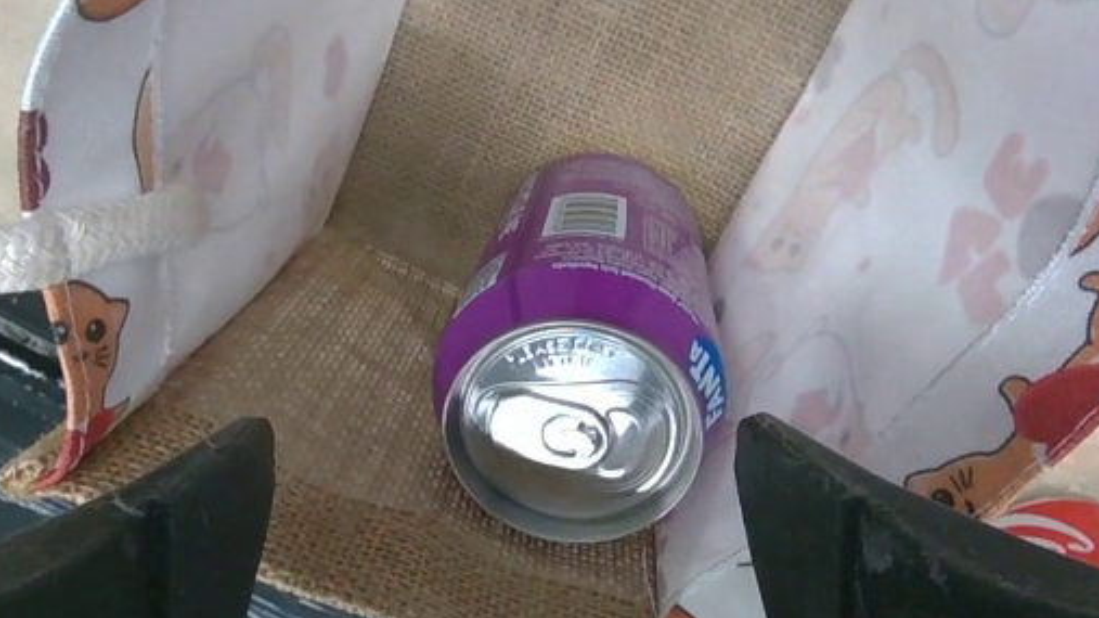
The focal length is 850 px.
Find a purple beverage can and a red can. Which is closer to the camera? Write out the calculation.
Purple beverage can: pixel (579, 382), depth ≈ 17.2 cm
Red can: pixel (1076, 528), depth ≈ 28.2 cm
Compare the depths: 17.2 < 28.2
Answer: purple beverage can
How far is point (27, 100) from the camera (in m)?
0.119
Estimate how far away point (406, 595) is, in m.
0.161
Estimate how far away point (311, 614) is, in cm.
37.4
